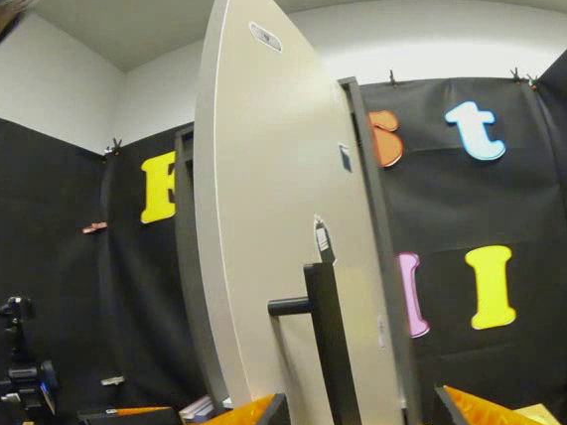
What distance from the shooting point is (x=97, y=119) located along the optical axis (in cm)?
145.7

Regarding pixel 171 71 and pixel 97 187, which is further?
pixel 171 71

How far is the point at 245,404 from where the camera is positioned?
0.399 ft

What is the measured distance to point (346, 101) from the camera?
1.604ft

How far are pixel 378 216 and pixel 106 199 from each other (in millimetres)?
1283

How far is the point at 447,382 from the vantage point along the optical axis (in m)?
0.77

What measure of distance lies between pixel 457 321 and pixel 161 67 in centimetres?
206.9

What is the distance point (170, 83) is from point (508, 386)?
2142 mm

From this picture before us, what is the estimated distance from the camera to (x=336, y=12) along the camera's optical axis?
135.2cm

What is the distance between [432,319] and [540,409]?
1.624ft

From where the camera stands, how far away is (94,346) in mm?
1031

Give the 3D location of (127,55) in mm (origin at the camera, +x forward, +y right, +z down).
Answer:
(1710, -1111, -1221)

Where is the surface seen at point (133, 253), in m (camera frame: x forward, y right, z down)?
(1.173, -0.612, 0.165)

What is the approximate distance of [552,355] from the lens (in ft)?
2.15

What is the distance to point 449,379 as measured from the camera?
0.77 meters

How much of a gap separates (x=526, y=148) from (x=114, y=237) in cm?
163.9

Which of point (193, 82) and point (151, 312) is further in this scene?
point (193, 82)

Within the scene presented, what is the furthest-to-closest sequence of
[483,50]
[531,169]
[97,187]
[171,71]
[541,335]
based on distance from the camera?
[171,71], [97,187], [483,50], [531,169], [541,335]

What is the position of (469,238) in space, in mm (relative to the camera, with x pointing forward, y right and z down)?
(861, 572, 82)

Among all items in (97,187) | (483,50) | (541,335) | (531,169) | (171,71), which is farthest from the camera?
(171,71)

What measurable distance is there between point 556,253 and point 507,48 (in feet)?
3.45

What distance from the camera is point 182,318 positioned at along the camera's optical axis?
1.06 metres

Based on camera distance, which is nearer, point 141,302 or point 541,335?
point 541,335
